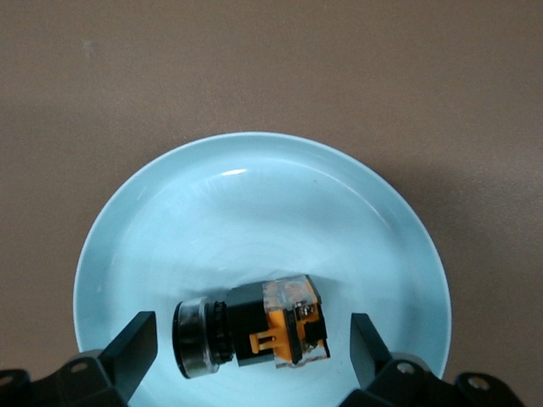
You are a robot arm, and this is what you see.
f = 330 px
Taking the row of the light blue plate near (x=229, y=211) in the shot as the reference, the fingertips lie below it.
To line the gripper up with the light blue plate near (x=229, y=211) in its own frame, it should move 0.5 inches to the left and 2.4 inches up.
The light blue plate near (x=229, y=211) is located 2.4 inches from the end effector's fingertips.
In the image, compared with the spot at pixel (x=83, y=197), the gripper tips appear lower.
